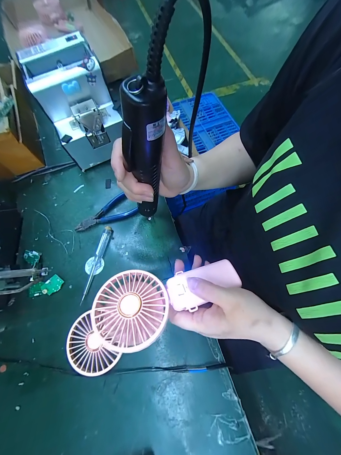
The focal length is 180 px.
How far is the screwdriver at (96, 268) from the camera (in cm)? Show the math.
Opposite edges: (109, 226), (80, 304)
Actual size across the view ≈ 15.0 cm
Size in the image = √((109 − 80)² + (304 − 226)²) = 83 px
Depth = focal length × actual size ÷ size in the image = 180 × 15.0 ÷ 83 = 32.5 cm
